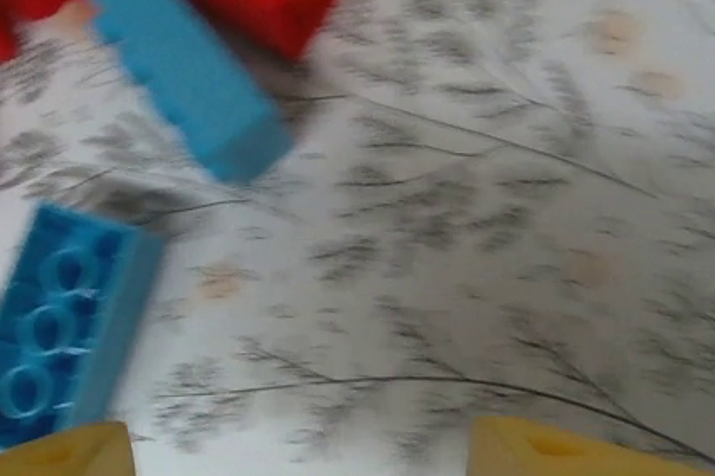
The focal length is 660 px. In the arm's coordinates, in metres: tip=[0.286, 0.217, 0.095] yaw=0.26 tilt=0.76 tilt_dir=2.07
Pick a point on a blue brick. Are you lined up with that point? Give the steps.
Blue brick: at (227, 120)
Where the gripper would land, going straight down: (367, 428)
Gap right in the image: about -0.027 m
Gap up in the image: about 0.074 m
Image right, in the arm's axes = (cos(yaw), sin(yaw)) = (cos(0.26), sin(0.26)) = (0.966, 0.257)
Image up, in the arm's axes = (-sin(yaw), cos(yaw)) = (-0.257, 0.966)
Move = gap right * image right + gap up * image up = -0.027 * (0.966, 0.257) + 0.074 * (-0.257, 0.966) = (-0.045, 0.065) m
Goal = tip + move = (0.286, 0.217) + (-0.045, 0.065) = (0.241, 0.282) m
Distance to move = sqrt((-0.045)^2 + 0.065^2) = 0.079 m
Lined up (within 0.02 m)? 0.079 >= 0.02, so no
